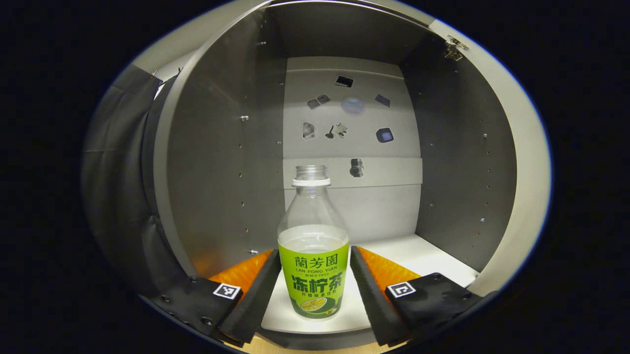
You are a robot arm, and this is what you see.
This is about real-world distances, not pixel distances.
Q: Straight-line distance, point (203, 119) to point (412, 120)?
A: 0.447m.
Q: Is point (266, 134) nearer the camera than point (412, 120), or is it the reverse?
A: Point (266, 134).
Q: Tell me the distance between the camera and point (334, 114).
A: 0.346m.
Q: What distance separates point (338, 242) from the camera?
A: 0.108m.
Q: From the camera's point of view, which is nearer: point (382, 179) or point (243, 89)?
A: Point (243, 89).
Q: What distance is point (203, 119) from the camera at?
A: 0.089m.
